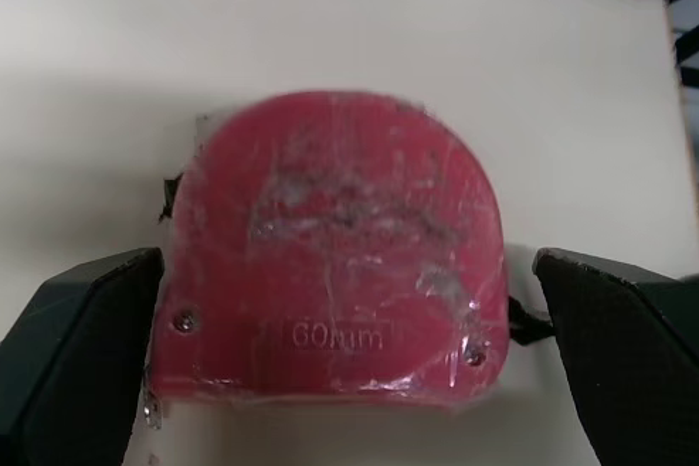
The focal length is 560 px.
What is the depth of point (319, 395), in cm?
8.0
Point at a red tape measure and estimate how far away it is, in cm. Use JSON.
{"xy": [336, 268], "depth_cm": 8.6}
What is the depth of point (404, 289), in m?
0.09
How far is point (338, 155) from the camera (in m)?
0.09
